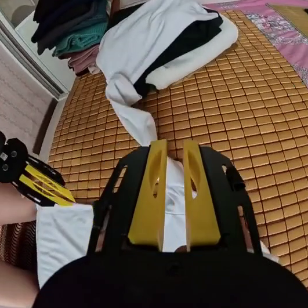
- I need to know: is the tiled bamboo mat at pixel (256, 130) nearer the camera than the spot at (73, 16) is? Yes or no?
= yes
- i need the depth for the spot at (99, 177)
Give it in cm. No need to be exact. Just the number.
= 42
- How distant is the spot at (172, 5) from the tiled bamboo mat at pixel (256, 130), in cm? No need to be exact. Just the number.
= 38
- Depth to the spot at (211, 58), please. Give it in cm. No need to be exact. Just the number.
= 38
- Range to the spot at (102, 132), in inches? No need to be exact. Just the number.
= 18
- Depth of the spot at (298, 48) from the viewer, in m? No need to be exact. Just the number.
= 0.35
